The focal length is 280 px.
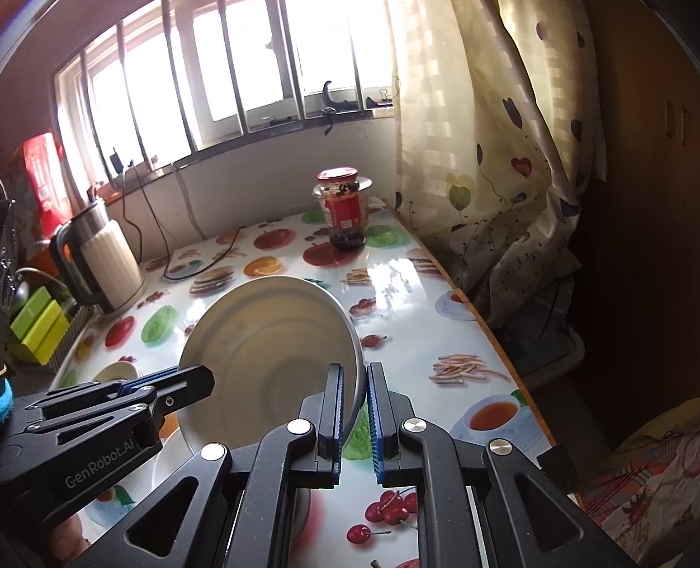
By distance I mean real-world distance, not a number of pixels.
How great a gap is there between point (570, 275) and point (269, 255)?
2.635 feet

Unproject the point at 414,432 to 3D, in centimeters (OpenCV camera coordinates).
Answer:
(1.9, 4.3, 7.1)

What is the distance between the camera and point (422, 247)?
463 millimetres

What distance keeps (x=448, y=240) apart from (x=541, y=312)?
29.5cm

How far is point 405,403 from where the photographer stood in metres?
0.09

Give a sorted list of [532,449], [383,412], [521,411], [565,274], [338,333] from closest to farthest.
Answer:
[383,412], [338,333], [532,449], [521,411], [565,274]

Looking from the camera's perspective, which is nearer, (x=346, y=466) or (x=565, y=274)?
(x=346, y=466)

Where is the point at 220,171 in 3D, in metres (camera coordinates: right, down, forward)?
(-0.315, -0.279, 0.588)

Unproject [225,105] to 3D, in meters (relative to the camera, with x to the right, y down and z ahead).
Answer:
(-0.320, -0.467, 0.558)

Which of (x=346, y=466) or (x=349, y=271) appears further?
(x=349, y=271)

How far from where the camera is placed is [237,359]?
0.508 ft

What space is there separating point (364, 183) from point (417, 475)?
52.6 centimetres

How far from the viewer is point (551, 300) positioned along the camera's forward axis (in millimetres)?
548

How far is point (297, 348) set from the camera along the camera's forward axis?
0.15m

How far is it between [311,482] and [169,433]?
288 millimetres

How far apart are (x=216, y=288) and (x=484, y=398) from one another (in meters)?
0.44

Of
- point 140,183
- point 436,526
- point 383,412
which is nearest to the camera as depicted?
point 436,526

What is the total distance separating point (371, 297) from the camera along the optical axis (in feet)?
1.23

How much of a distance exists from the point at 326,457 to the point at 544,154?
19.91 inches

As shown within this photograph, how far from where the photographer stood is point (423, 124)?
0.47 metres

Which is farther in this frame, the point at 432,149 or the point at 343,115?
the point at 343,115

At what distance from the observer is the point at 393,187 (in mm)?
682

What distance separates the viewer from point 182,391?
0.380 feet
